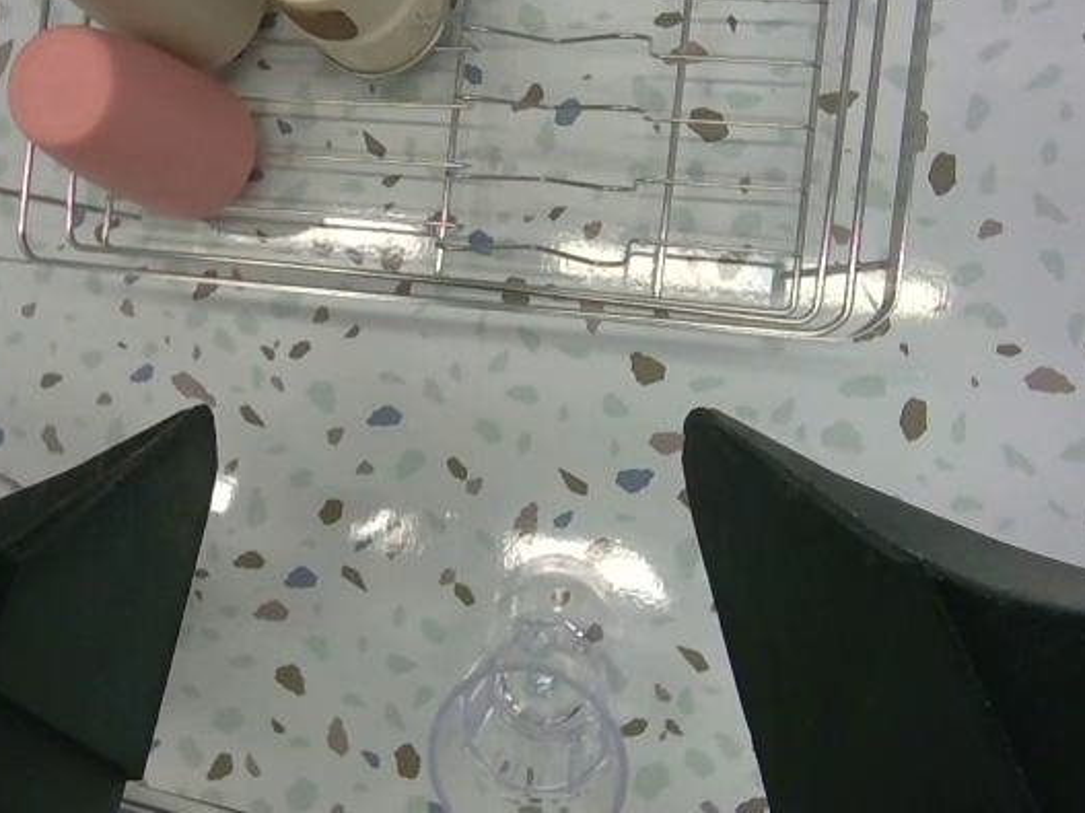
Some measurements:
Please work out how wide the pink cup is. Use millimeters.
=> Somewhere near 67mm.
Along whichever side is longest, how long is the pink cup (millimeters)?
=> Around 119mm, longest side.
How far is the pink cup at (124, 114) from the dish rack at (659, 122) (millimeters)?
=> Best guess: 256mm.
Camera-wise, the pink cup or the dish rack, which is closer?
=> Pretty sure it's the pink cup.
